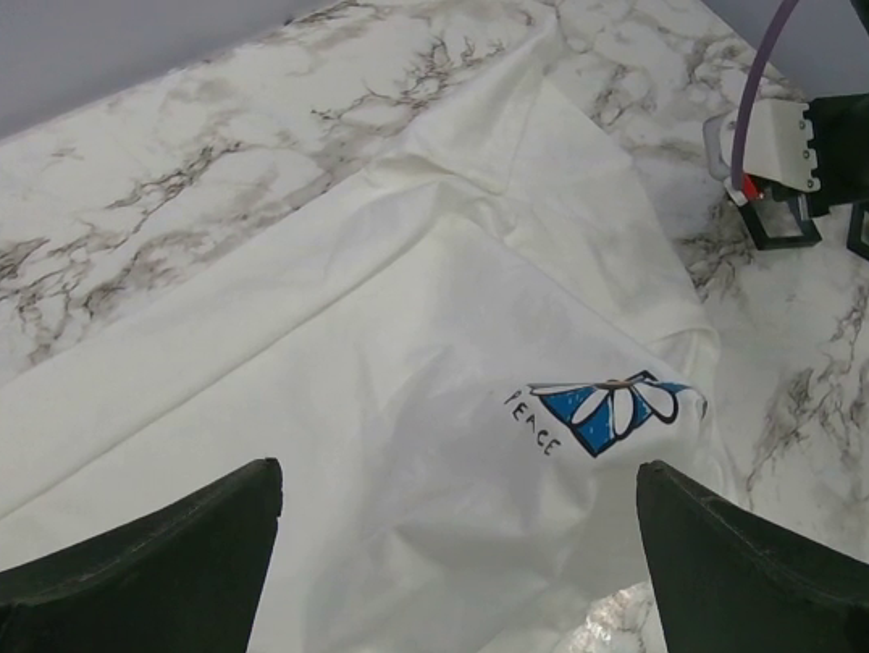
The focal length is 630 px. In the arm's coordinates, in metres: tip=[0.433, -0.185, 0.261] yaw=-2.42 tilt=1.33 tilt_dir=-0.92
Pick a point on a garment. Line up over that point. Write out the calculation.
Garment: pixel (464, 343)
Spot straight below the gripper: (370, 596)
Offset right in the picture ≈ 0.054 m
Offset up in the picture ≈ 0.174 m
Picture right, in the arm's axes = (cos(yaw), sin(yaw)) = (cos(-2.42), sin(-2.42)) = (-0.751, -0.661)
Picture up, in the arm's axes = (-sin(yaw), cos(yaw)) = (0.661, -0.751)
Move = offset right · picture right + offset up · picture up = 0.054 · (-0.751, -0.661) + 0.174 · (0.661, -0.751) = (0.074, -0.166) m
New position = tip + move = (0.433, -0.185) + (0.074, -0.166) = (0.507, -0.351) m
Distance to move = √(0.074² + (-0.166)²) = 0.182 m
Lined up to begin with (within 0.02 m)? 0.182 ≥ 0.02, so no
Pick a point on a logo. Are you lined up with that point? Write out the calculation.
Logo: pixel (600, 412)
Spot straight below the gripper: (370, 596)
Offset right in the picture ≈ 0.084 m
Offset up in the picture ≈ 0.066 m
Picture right, in the arm's axes = (cos(yaw), sin(yaw)) = (cos(-2.42), sin(-2.42)) = (-0.751, -0.661)
Picture up, in the arm's axes = (-sin(yaw), cos(yaw)) = (0.661, -0.751)
Move = offset right · picture right + offset up · picture up = 0.084 · (-0.751, -0.661) + 0.066 · (0.661, -0.751) = (-0.019, -0.105) m
New position = tip + move = (0.433, -0.185) + (-0.019, -0.105) = (0.414, -0.290) m
Distance to move = √((-0.019)² + (-0.105)²) = 0.107 m
Lined up (within 0.02 m)? 0.107 ≥ 0.02, so no
